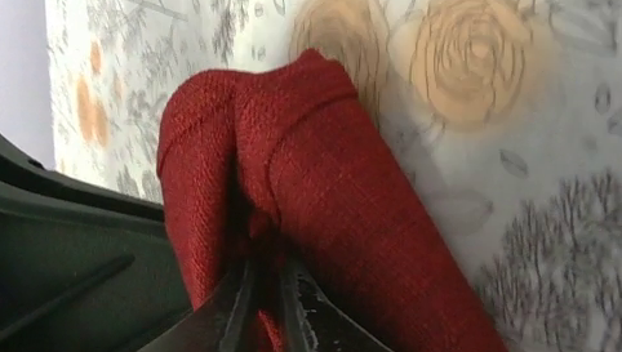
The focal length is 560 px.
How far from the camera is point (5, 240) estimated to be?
141 mm

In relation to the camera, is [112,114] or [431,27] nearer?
[431,27]

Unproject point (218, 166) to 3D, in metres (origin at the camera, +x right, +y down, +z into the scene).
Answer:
(-0.021, -0.002, 0.127)

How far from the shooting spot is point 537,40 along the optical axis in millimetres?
95

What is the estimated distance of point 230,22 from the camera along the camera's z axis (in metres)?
0.181

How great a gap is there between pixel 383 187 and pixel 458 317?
0.097 ft

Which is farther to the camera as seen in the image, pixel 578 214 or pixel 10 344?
pixel 10 344

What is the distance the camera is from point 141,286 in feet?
0.491

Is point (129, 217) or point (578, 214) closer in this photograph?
point (578, 214)

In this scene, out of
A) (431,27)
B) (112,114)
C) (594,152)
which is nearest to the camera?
(594,152)

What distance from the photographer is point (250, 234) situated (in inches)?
5.23

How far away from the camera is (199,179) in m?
0.128

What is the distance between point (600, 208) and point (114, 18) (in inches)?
10.32

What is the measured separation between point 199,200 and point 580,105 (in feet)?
0.260

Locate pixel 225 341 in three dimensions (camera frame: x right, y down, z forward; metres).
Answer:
(-0.014, 0.027, 0.088)

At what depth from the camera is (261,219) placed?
0.130m

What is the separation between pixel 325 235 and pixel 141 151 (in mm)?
186

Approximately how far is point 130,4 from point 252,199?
173mm

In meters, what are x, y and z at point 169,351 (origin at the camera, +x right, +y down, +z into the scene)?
(-0.022, 0.027, 0.082)

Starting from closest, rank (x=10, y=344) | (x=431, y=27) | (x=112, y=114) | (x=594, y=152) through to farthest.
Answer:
(x=594, y=152), (x=431, y=27), (x=10, y=344), (x=112, y=114)

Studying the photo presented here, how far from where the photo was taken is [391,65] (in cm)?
12.3

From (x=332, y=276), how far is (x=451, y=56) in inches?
1.98

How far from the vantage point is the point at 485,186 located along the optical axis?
10.6 cm
